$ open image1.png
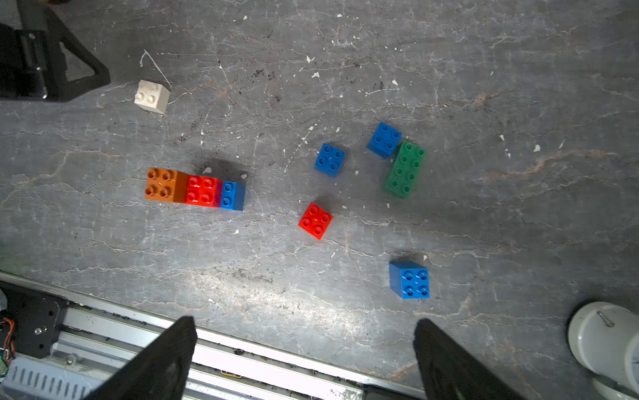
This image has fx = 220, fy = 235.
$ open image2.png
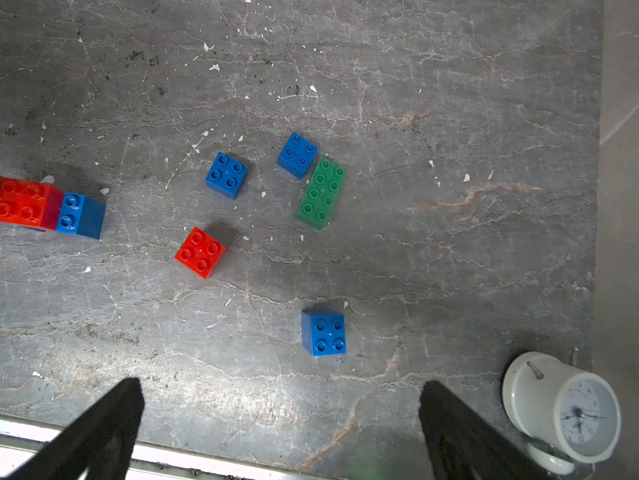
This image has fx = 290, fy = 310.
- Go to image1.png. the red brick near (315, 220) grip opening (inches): 1.2
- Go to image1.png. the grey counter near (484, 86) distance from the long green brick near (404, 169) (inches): 6.5
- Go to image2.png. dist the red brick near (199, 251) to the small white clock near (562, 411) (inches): 14.3
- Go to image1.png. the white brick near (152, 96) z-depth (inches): 11.8
